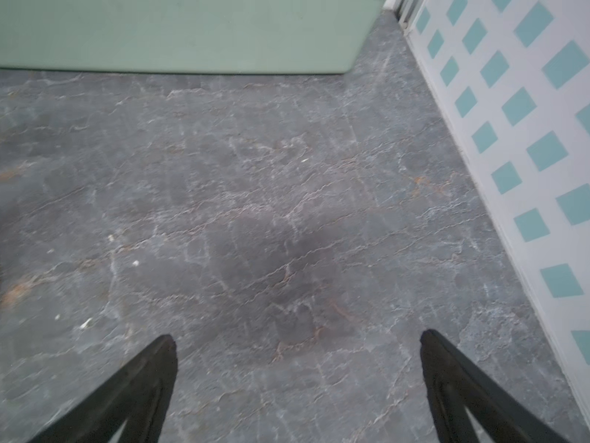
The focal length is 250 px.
For the TCP to aim directly at the grey-green lidded box located at (178, 38), the required in-plane correction is 11.7 centimeters to the left and 12.3 centimeters up.
Moving straight along its axis, the tool tip reaches the level of the grey-green lidded box located at (178, 38) after 22.0 centimeters.
